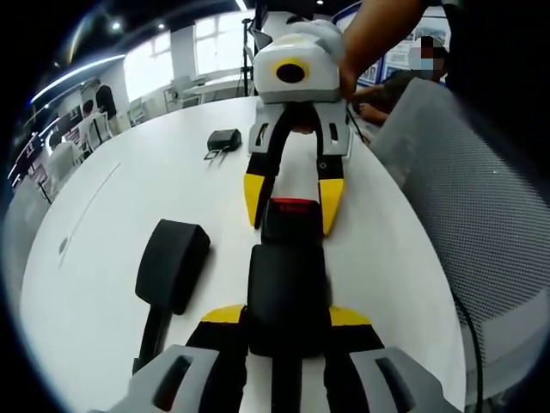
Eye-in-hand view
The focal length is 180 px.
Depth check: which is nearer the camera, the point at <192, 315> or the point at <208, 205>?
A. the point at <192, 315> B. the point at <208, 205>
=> A
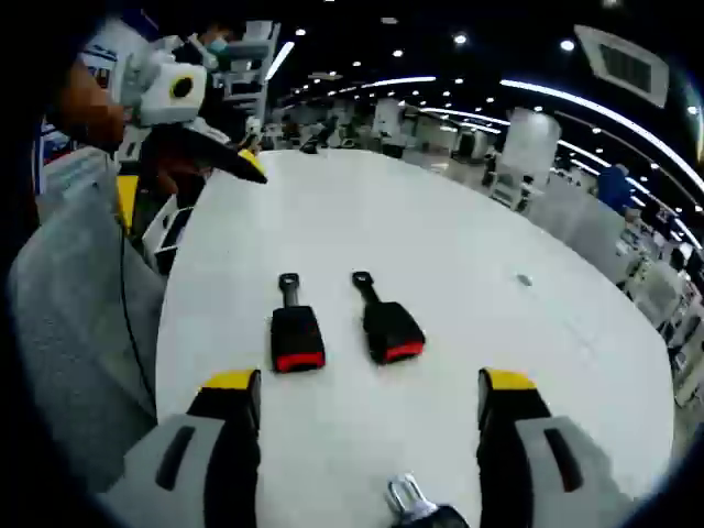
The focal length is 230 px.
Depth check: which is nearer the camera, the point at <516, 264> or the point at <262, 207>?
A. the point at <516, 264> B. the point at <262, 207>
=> A
